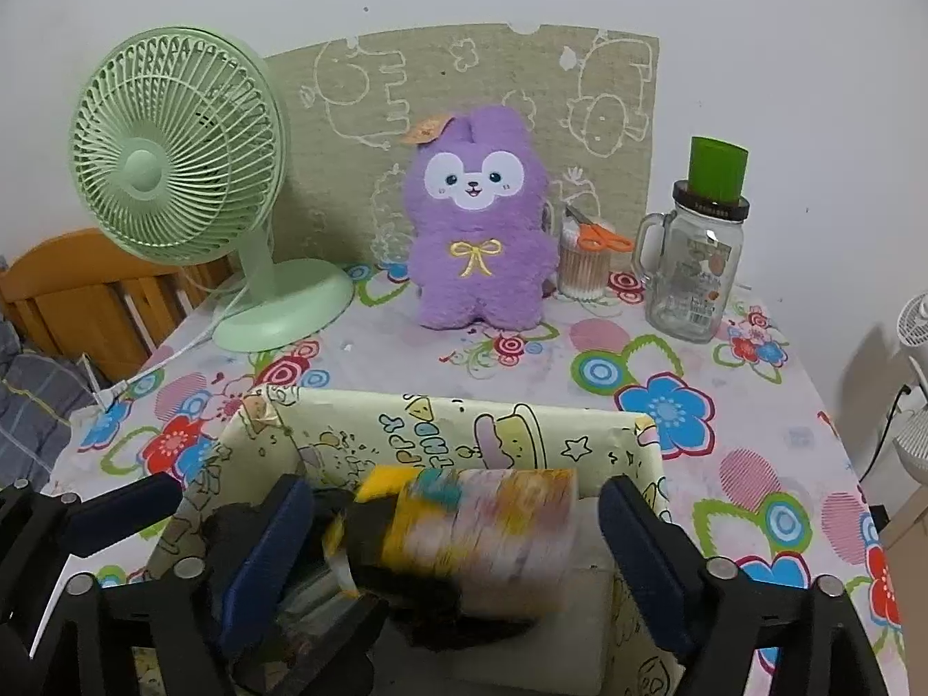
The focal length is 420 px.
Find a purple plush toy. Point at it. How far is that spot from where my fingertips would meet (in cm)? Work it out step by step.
Where the fingertips would meet: pixel (457, 484), depth ≈ 12.9 cm
Purple plush toy: pixel (482, 257), depth ≈ 35.5 cm
Ahead = object depth − fingertip depth = 35.5 − 12.9 = 22.6 cm
Right of the fingertips ≈ 2.3 cm
Down from the fingertips ≈ -13.1 cm
Distance = √(ahead² + right² + down²) = √(22.6² + 2.3² + (-13.1)²) = 26.2 cm
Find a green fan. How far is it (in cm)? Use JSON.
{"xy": [180, 136], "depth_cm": 22.3}
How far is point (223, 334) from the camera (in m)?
0.401
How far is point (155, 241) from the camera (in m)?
0.281
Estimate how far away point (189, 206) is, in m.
0.263
